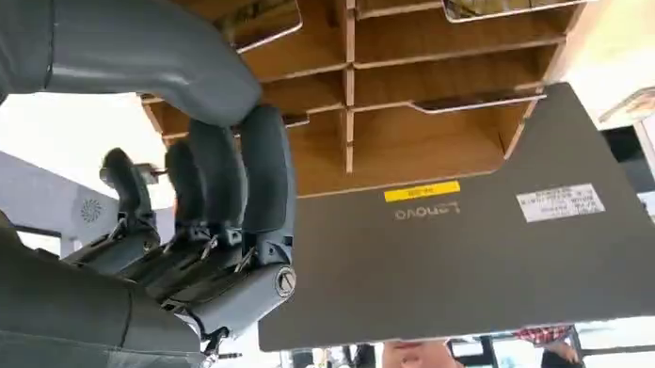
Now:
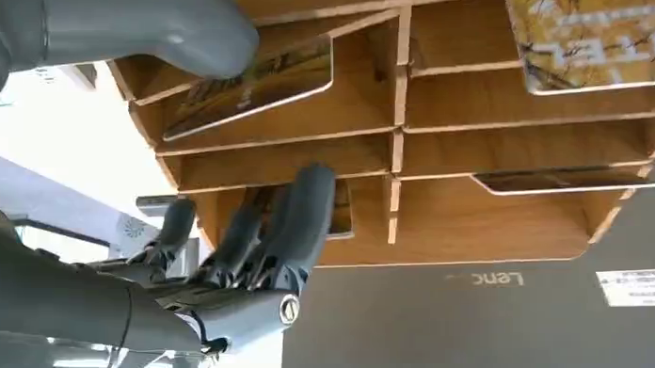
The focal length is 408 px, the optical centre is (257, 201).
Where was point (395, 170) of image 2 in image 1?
[349, 104]
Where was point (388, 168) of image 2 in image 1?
[342, 102]
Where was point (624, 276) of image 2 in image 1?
[537, 196]
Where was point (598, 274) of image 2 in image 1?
[517, 197]
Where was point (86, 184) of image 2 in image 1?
[48, 158]
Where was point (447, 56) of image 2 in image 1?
[386, 0]
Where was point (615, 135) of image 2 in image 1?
[517, 63]
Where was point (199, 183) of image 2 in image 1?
[183, 125]
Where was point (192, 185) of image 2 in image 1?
[176, 129]
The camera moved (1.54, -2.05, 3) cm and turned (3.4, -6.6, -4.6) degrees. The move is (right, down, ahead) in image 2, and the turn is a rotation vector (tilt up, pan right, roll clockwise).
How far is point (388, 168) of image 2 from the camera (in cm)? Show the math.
In image 1: (342, 102)
Lens distortion: small
Without the rotation = (342, 102) rotated by (-3.4, 6.6, 4.6) degrees = (398, 134)
Parallax in y = 134 - 168 = -34 px
Pixels from centre = 134 - 201 = -67 px
Depth = (focal length × move down - pixels from centre × move ahead) / parallax = (408 × (-2.05) - (-67) × 3) / (-34) = (-836.4 - (-201)) / (-34) = -635.4 / (-34) = 18.7 cm
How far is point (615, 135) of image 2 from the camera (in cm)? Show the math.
In image 1: (517, 63)
Lens distortion: small
Without the rotation = (517, 63) rotated by (-3.4, 6.6, 4.6) degrees = (594, 103)
Parallax in y = 103 - 135 = -32 px
Pixels from centre = 103 - 201 = -98 px
Depth = (focal length × move down - pixels from centre × move ahead) / parallax = (408 × (-2.05) - (-98) × 3) / (-32) = (-836.4 - (-294)) / (-32) = -542.4 / (-32) = 16.9 cm
